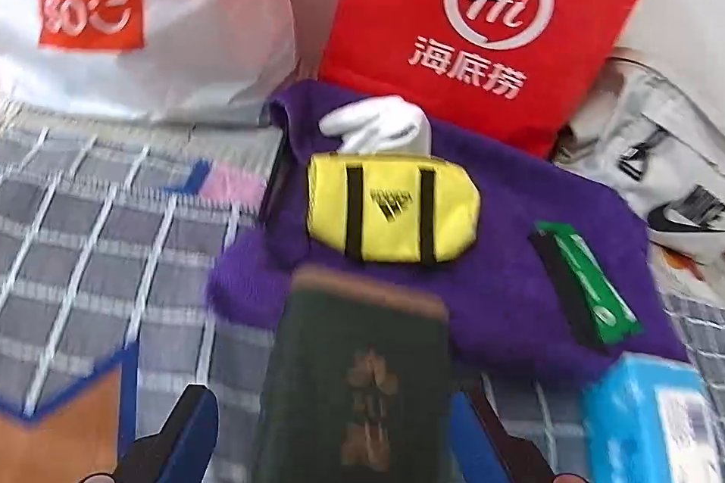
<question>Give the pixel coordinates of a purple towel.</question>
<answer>(530,255)</answer>
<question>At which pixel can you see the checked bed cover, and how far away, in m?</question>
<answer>(39,235), 0.25 m</answer>
